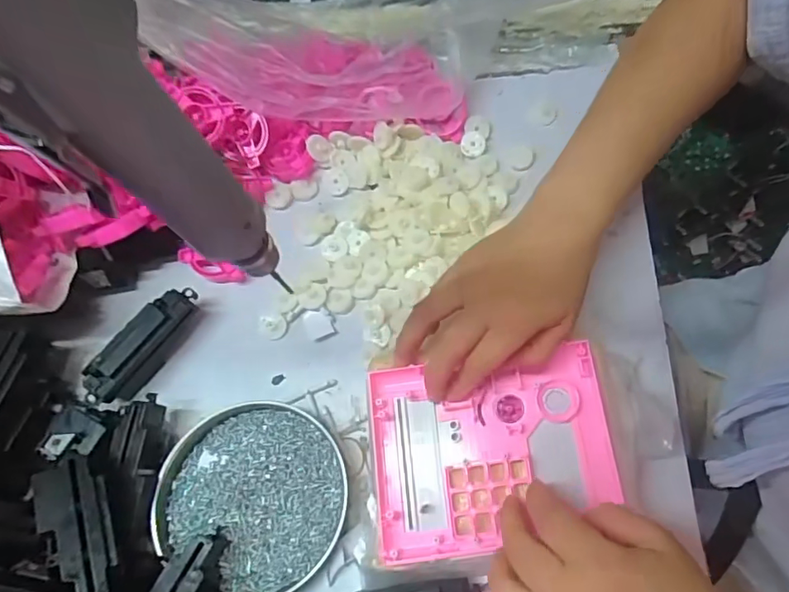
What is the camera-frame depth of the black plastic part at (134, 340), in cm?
40.2
